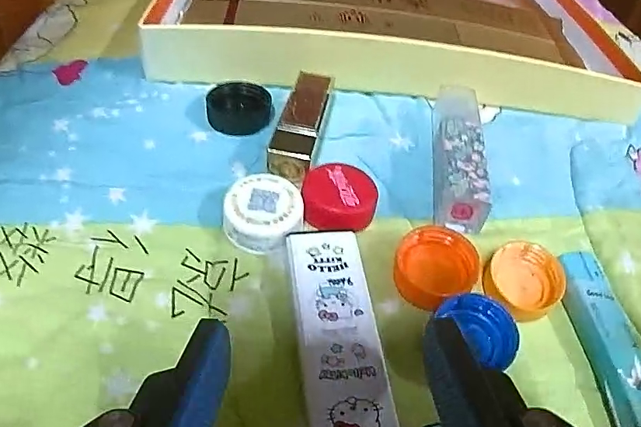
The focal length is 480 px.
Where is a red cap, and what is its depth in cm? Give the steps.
Location: (339, 195)
Opposite edges: (302, 196), (378, 198)
Size in the image = sqrt((378 - 302)^2 + (198 - 196)^2) = 76 px
Actual size: about 2.9 cm
Depth = focal length * actual size / size in the image = 480 * 2.9 / 76 = 18.3 cm
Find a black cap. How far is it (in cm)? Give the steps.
Location: (238, 108)
Opposite edges: (205, 109), (274, 109)
Size in the image = 274 - 205 = 69 px
Actual size: about 3.1 cm
Depth = focal length * actual size / size in the image = 480 * 3.1 / 69 = 21.6 cm
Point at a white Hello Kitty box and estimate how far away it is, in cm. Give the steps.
Location: (341, 355)
Opposite edges: (298, 347), (378, 334)
Size in the image = sqrt((378 - 298)^2 + (347 - 334)^2) = 81 px
Actual size: about 2.5 cm
Depth = focal length * actual size / size in the image = 480 * 2.5 / 81 = 14.8 cm
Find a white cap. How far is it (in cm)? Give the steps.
Location: (261, 213)
Opposite edges: (222, 212), (303, 214)
Size in the image = sqrt((303 - 222)^2 + (214 - 212)^2) = 81 px
Actual size: about 2.9 cm
Depth = focal length * actual size / size in the image = 480 * 2.9 / 81 = 17.2 cm
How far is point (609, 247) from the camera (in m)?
0.191
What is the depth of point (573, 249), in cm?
18.8
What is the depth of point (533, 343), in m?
0.156
